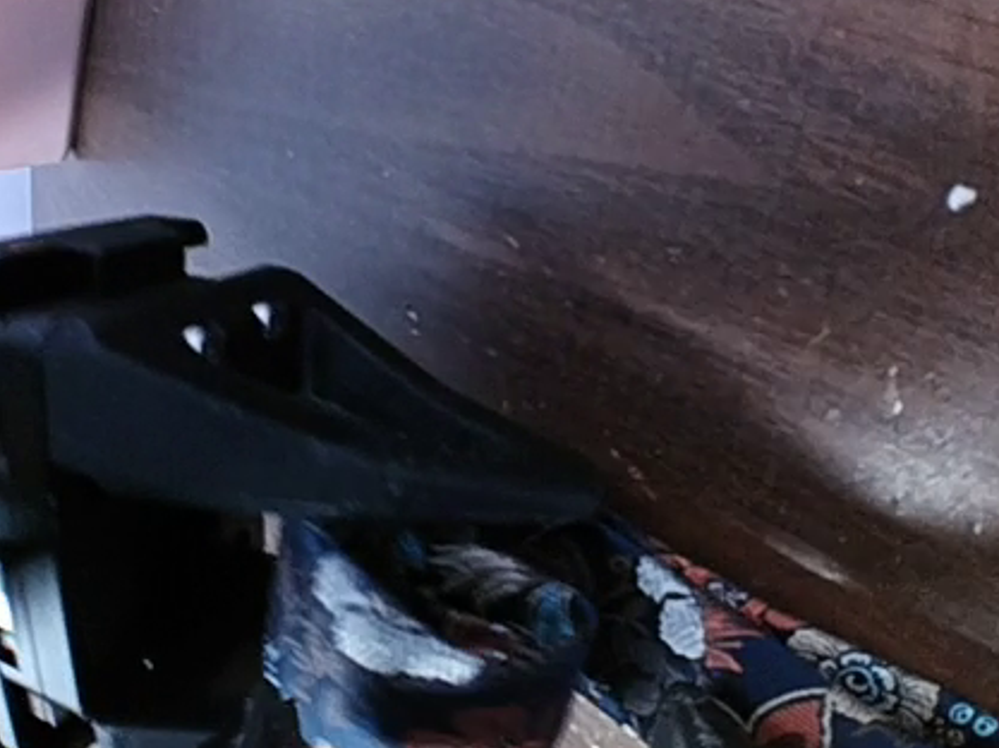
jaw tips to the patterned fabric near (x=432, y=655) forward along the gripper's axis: 0.6 cm
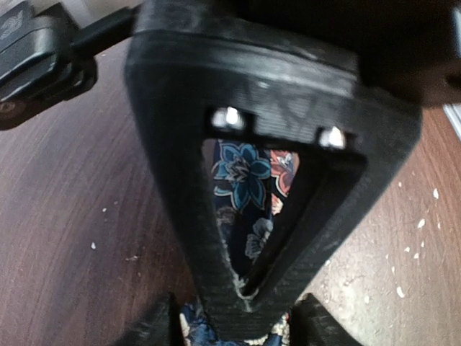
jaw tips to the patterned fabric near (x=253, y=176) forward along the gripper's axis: 4.3 cm
